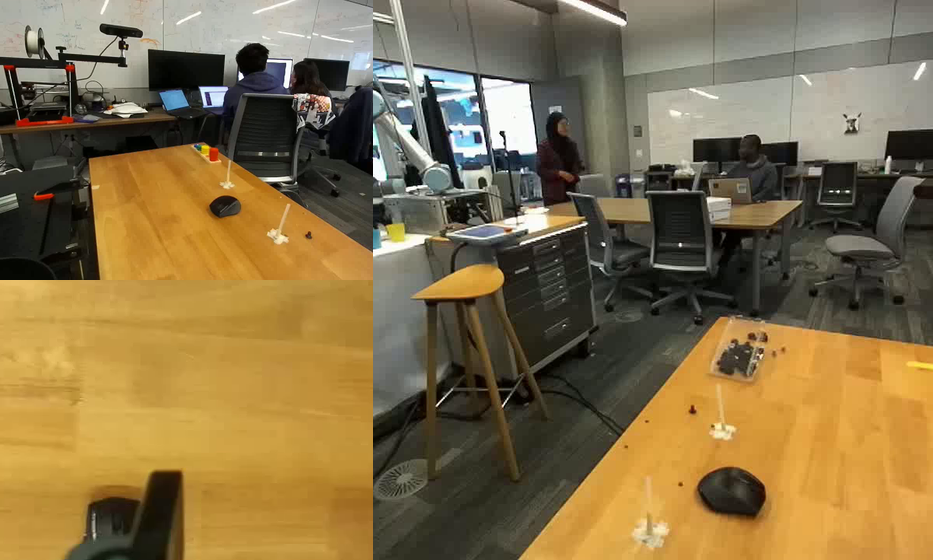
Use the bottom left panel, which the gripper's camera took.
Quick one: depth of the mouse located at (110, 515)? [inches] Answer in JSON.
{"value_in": 27.2}
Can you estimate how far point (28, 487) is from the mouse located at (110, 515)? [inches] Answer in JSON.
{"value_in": 3.3}
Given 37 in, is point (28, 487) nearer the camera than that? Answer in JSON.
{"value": true}
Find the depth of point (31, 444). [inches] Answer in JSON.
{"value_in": 26.7}
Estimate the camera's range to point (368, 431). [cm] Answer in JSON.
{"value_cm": 74.1}
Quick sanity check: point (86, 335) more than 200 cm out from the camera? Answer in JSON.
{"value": false}
